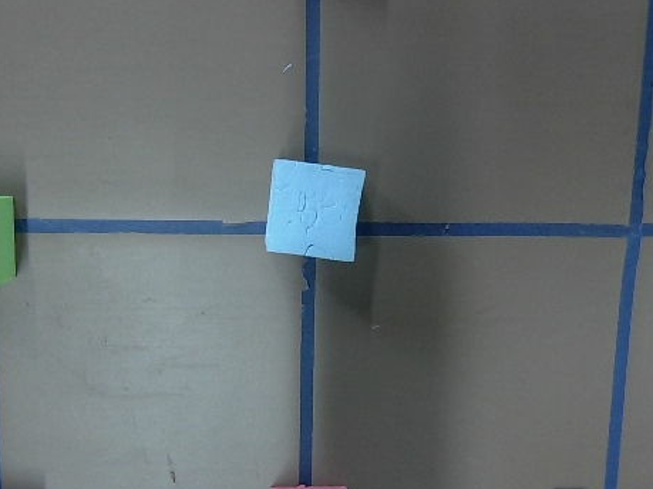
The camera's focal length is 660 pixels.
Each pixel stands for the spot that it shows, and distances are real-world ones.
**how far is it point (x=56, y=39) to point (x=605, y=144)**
Roughly 40.0 centimeters.

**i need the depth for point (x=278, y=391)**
Close to 49.7 centimeters.

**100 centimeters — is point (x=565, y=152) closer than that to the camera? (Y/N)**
Y

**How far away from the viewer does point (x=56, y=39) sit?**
45.9 centimeters from the camera.

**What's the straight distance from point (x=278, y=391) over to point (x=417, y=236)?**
15.7 centimeters or so.

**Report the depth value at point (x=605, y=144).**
Somewhere near 49.0 centimeters.

